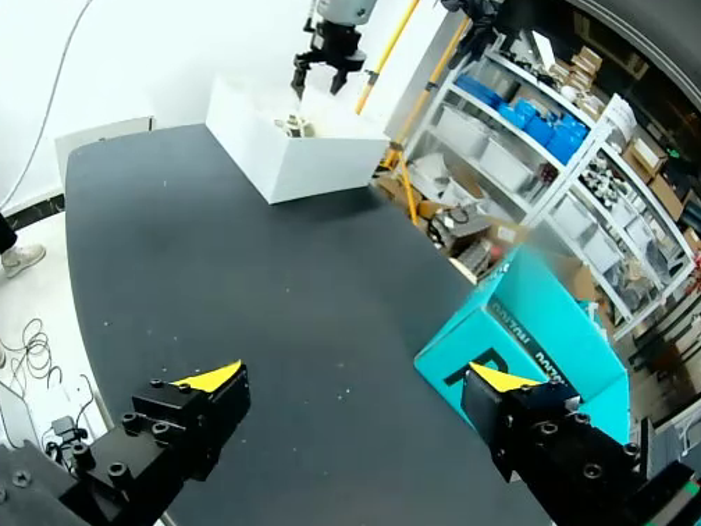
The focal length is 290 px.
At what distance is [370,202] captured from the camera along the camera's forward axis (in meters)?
0.683

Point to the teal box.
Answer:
[523, 341]

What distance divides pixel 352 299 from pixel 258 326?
0.160 metres

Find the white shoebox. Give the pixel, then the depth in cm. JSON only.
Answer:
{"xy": [295, 157], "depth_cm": 49.2}

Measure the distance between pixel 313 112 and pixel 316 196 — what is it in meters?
0.347

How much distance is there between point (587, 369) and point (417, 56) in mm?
2329

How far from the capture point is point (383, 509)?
24.9cm

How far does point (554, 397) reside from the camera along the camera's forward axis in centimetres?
6.7

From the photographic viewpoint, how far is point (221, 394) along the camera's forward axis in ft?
0.285

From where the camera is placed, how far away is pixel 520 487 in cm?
30.6

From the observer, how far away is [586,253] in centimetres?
163.8

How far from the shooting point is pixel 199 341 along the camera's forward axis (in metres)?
0.315

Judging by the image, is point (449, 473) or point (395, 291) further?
point (395, 291)

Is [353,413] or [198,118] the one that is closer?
[353,413]

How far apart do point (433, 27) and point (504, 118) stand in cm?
92.4

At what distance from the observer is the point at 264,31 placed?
1.155 metres

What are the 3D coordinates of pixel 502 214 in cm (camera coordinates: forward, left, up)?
(226.8, -131.4, 42.1)

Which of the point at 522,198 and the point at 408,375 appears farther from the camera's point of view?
the point at 522,198

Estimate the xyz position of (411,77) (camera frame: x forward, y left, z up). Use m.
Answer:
(1.975, -0.474, 1.496)
